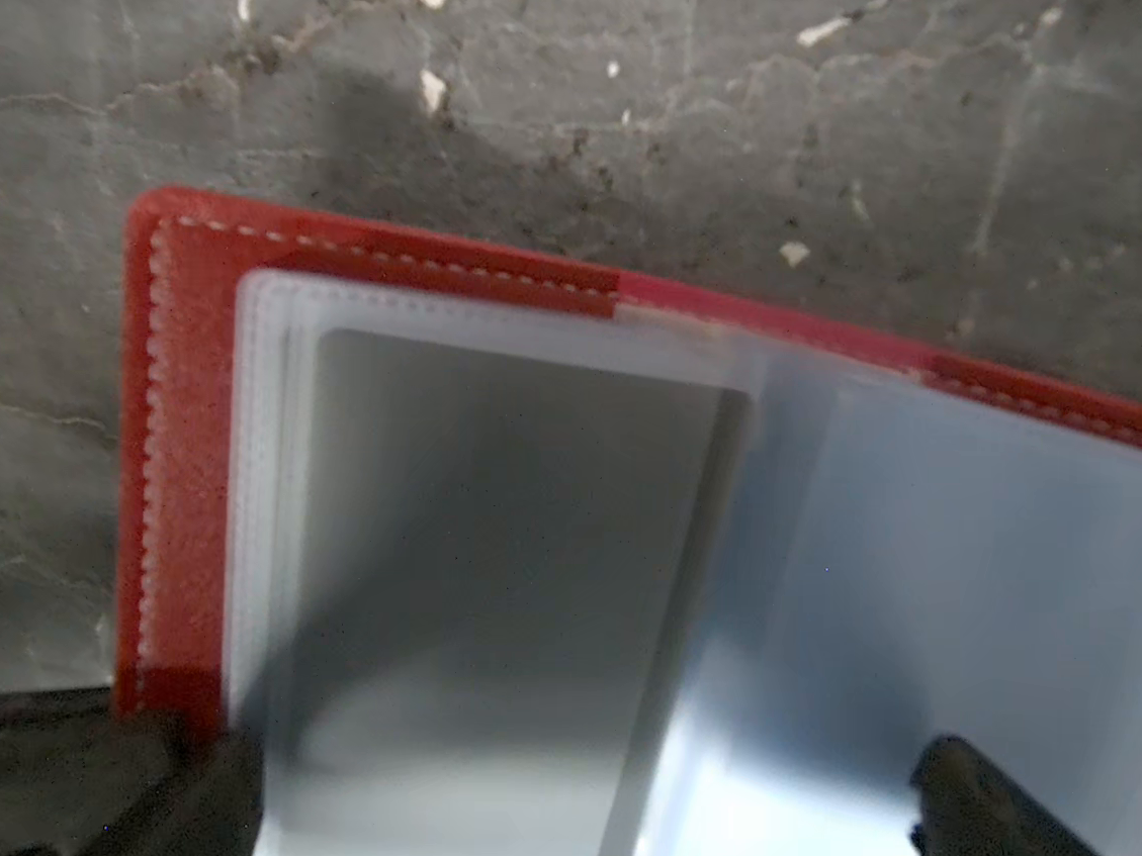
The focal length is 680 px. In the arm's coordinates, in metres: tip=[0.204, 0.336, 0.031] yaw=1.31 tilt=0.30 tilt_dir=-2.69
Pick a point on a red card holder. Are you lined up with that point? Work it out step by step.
Red card holder: at (179, 445)
Going straight down, the gripper lands at: (593, 746)
Gap right in the picture ~ -0.048 m
Gap up in the picture ~ 0.044 m
Picture right, in the arm's axes = (cos(yaw), sin(yaw)) = (cos(1.31), sin(1.31)) = (0.258, 0.966)
Picture up, in the arm's axes = (-sin(yaw), cos(yaw)) = (-0.966, 0.258)
Move = gap right * picture right + gap up * picture up = -0.048 * (0.258, 0.966) + 0.044 * (-0.966, 0.258) = (-0.055, -0.035) m
Target = tip + move = (0.204, 0.336) + (-0.055, -0.035) = (0.149, 0.301) m
Distance to move = sqrt((-0.055)**2 + (-0.035)**2) = 0.065 m
Lined up (within 0.02 m)? 0.065 >= 0.02, so no
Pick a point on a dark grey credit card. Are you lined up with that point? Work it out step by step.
Dark grey credit card: at (506, 591)
Going straight down, the gripper lands at: (593, 746)
Gap right in the picture ~ -0.011 m
Gap up in the picture ~ 0.024 m
Picture right, in the arm's axes = (cos(yaw), sin(yaw)) = (cos(1.31), sin(1.31)) = (0.258, 0.966)
Picture up, in the arm's axes = (-sin(yaw), cos(yaw)) = (-0.966, 0.258)
Move = gap right * picture right + gap up * picture up = -0.011 * (0.258, 0.966) + 0.024 * (-0.966, 0.258) = (-0.026, -0.004) m
Target = tip + move = (0.204, 0.336) + (-0.026, -0.004) = (0.178, 0.332) m
Distance to move = sqrt((-0.026)**2 + (-0.004)**2) = 0.026 m
Lined up (within 0.02 m)? 0.026 >= 0.02, so no
